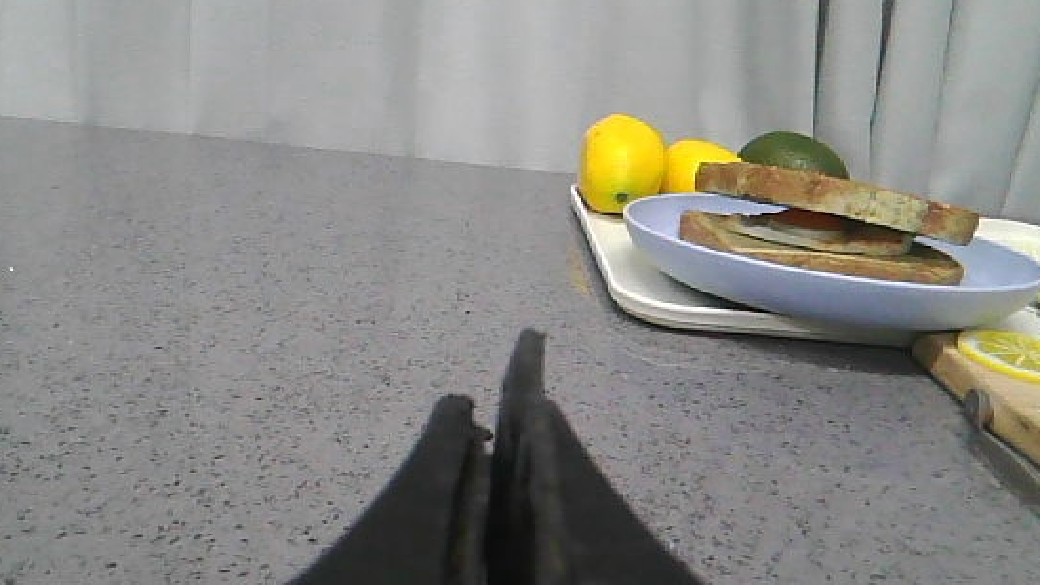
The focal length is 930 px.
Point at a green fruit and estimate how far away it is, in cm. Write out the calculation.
Position in the image: (781, 147)
Edge pixels: (747, 142), (841, 159)
Size in the image = sqrt((841 - 747)^2 + (159 - 142)^2) = 96 px
Actual size ≈ 6.6 cm
Distance from the camera = focal length * actual size / size in the image = 930 * 6.6 / 96 = 63.9 cm
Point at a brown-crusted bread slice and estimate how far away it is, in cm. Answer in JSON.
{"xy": [861, 201], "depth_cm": 48.8}
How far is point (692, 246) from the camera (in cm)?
45.9
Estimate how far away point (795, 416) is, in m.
0.393
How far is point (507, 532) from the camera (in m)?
0.102
